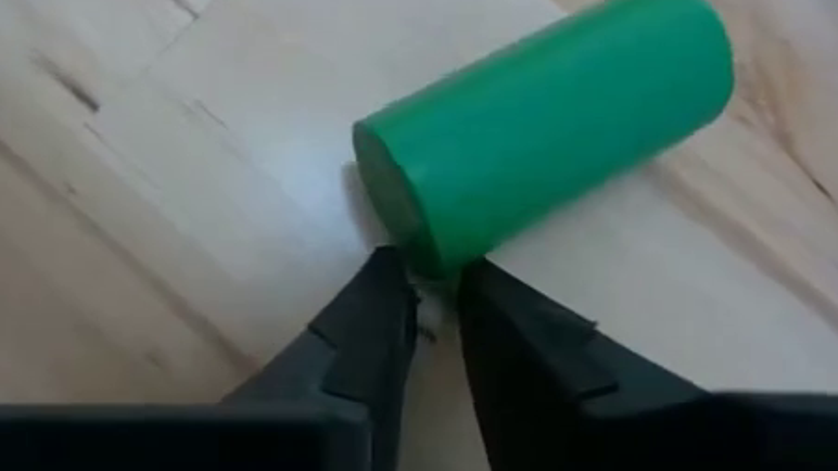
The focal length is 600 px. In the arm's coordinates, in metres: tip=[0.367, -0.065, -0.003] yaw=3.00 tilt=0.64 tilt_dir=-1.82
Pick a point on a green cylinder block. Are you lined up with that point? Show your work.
Green cylinder block: at (553, 117)
Where the gripper would land, going straight down: (439, 279)
Gap right in the picture ≈ 0.014 m
Gap up in the picture ≈ 0.022 m
Picture right, in the arm's axes = (cos(yaw), sin(yaw)) = (cos(3.00), sin(3.00)) = (-0.990, 0.141)
Picture up, in the arm's axes = (-sin(yaw), cos(yaw)) = (-0.141, -0.990)
Move = gap right × picture right + gap up × picture up = 0.014 × (-0.990, 0.141) + 0.022 × (-0.141, -0.990) = (-0.017, -0.020) m
New position = tip + move = (0.367, -0.065) + (-0.017, -0.020) = (0.350, -0.085) m
Length of the move = √((-0.017)² + (-0.020)²) = 0.026 m
Lined up (within 0.02 m)? 0.026 ≥ 0.02, so no
